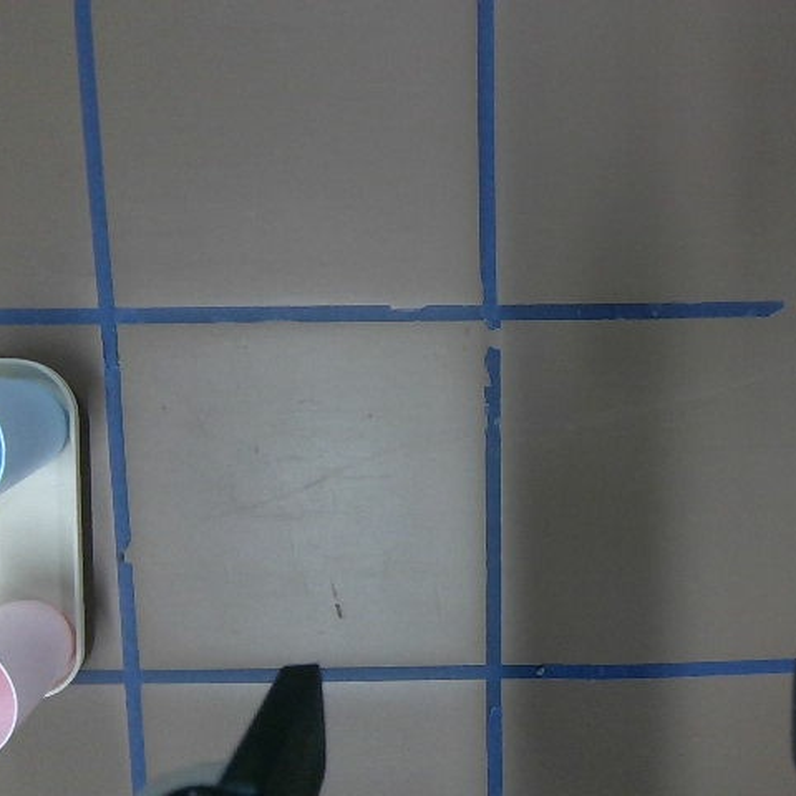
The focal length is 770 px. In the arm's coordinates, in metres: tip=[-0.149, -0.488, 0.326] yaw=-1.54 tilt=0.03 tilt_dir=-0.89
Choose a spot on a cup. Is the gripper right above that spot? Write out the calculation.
Cup: pixel (19, 647)
Going straight down, the gripper lands at: (505, 440)
Error right in the image ≈ -0.287 m
Error up in the image ≈ -0.107 m
Image right, in the arm's axes = (cos(yaw), sin(yaw)) = (cos(-1.54), sin(-1.54)) = (0.031, -1.000)
Image up, in the arm's axes = (-sin(yaw), cos(yaw)) = (1.000, 0.031)
Move = error right × image right + error up × image up = -0.287 × (0.031, -1.000) + (-0.107) × (1.000, 0.031) = (-0.116, 0.284) m
New position = tip + move = (-0.149, -0.488) + (-0.116, 0.284) = (-0.265, -0.204) m
Distance to move = √((-0.116)² + 0.284²) = 0.307 m
Lined up (within 0.02 m)? 0.307 ≥ 0.02, so no
